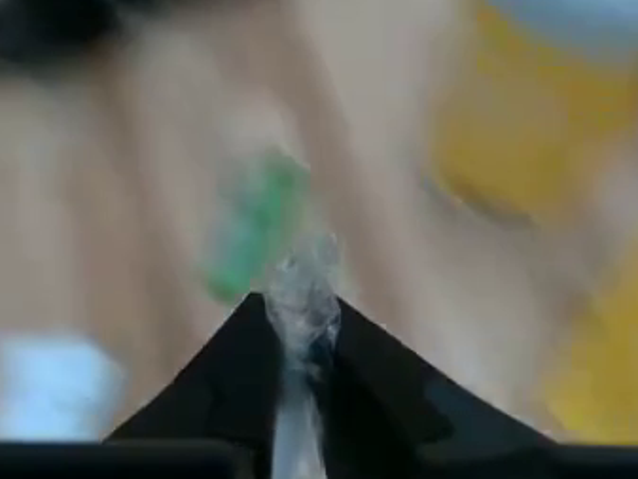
depth of the slim toothbrush at x=300, y=309: 10.0 centimeters.
the surface at x=260, y=428 to the surface at x=407, y=385 straight line: 1.9 centimeters.
closest between the surface at x=260, y=428 and the surface at x=551, y=408: The surface at x=260, y=428.
